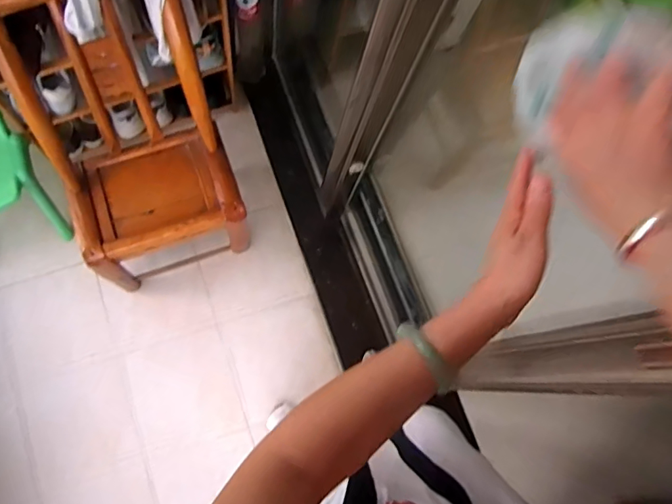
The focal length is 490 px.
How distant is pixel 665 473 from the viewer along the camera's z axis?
131.1 centimetres

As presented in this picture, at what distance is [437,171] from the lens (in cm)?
150.3

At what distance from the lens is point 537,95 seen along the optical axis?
53.0 centimetres

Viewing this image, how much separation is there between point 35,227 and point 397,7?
1.22m

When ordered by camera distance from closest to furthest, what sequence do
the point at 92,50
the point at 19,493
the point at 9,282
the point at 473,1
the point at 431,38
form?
the point at 431,38 < the point at 92,50 < the point at 19,493 < the point at 9,282 < the point at 473,1

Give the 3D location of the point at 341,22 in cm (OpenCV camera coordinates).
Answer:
(0.7, -60.6, 134.9)

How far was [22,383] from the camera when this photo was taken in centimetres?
128.6

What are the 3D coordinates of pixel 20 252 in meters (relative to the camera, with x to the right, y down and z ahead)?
(-0.944, -0.002, 1.352)

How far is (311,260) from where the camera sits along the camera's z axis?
144.1 centimetres

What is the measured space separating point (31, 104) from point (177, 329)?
27.80 inches

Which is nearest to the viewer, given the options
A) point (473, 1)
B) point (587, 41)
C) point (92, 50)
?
point (587, 41)

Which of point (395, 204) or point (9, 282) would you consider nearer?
point (9, 282)

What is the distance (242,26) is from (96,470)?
134.6 centimetres

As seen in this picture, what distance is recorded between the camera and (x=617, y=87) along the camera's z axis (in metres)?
0.43

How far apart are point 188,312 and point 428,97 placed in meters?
0.92

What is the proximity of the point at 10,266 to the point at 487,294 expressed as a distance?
139.9cm

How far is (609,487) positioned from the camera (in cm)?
138.0

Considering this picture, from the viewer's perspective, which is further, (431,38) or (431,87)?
(431,87)

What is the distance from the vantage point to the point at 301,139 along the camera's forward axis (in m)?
1.53

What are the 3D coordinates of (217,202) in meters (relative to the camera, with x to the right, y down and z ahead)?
(-0.280, -0.116, 1.131)

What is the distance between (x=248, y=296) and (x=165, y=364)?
1.014 ft

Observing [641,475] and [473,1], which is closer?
[641,475]

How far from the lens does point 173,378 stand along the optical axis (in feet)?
4.39
